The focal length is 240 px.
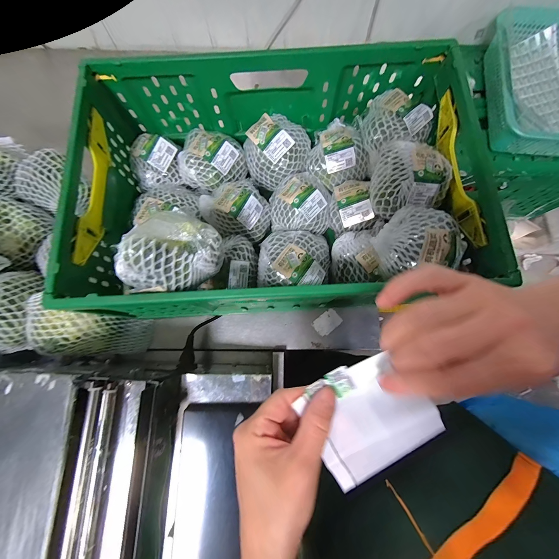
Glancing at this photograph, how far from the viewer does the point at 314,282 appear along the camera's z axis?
1.322ft

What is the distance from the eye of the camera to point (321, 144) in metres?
0.461

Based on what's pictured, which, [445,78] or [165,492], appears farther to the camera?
[445,78]

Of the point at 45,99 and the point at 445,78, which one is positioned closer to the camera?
the point at 445,78

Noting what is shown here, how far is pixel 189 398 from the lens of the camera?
380 mm

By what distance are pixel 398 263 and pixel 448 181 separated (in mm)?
178

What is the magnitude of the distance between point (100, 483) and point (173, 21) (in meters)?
0.984

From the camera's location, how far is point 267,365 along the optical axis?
47.7 cm

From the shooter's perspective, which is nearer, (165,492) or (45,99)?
(165,492)

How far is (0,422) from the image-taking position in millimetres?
317

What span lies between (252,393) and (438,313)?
330 mm

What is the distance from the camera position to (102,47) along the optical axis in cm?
64.4

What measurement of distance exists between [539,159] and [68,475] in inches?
41.40

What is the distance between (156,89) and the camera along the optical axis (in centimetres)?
42.3

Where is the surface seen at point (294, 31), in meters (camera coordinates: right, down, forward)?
(0.039, -0.634, 0.609)

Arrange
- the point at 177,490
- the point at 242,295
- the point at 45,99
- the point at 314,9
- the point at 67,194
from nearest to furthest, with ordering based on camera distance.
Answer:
the point at 242,295 → the point at 67,194 → the point at 177,490 → the point at 314,9 → the point at 45,99

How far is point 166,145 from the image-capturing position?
458mm

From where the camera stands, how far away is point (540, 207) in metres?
0.701

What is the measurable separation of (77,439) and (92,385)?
2.50 inches

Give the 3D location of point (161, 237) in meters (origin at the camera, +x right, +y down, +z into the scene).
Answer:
(-0.133, -0.047, 0.269)

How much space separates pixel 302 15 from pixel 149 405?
0.885 m

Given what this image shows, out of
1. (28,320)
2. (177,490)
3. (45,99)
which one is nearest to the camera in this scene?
(177,490)

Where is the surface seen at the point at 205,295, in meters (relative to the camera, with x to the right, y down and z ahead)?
(-0.089, 0.020, 0.287)
